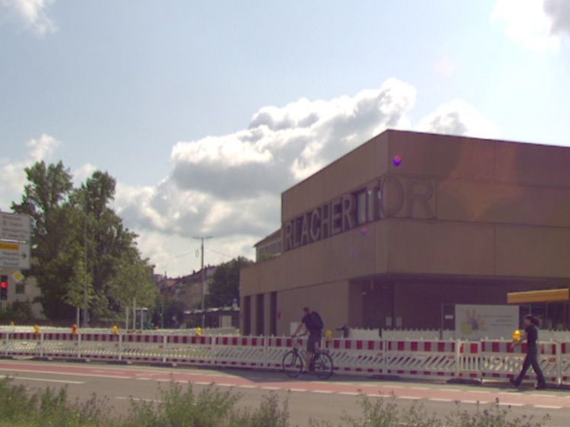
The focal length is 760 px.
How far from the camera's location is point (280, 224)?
37148 millimetres

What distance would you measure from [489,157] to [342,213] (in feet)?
19.2

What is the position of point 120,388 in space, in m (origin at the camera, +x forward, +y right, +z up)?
(17.56, -3.82, -3.98)

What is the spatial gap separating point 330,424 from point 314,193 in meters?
21.5

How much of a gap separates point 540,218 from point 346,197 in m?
7.01

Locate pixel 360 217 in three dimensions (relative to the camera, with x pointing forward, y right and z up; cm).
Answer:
(2808, 283, -17)

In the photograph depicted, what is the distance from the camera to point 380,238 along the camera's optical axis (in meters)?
25.2

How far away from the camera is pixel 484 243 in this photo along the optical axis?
84.4ft

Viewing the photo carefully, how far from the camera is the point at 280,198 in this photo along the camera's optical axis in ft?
122

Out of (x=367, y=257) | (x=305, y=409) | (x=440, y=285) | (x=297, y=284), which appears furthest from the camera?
(x=297, y=284)

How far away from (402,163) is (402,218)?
1.80 m

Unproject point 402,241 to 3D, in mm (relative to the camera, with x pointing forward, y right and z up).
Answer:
(24827, 3902, -918)

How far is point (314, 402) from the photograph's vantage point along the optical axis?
1406 cm

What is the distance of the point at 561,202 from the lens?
2670 cm

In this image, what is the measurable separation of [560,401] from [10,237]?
26248 millimetres

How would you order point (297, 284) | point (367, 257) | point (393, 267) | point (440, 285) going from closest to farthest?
point (393, 267)
point (367, 257)
point (440, 285)
point (297, 284)

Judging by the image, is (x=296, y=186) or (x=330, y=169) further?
(x=296, y=186)

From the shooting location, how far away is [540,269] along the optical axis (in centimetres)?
2618

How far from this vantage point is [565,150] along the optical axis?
27093mm

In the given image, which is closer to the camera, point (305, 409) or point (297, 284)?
point (305, 409)

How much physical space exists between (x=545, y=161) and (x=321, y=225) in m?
9.14

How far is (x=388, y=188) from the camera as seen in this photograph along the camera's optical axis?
24961 mm
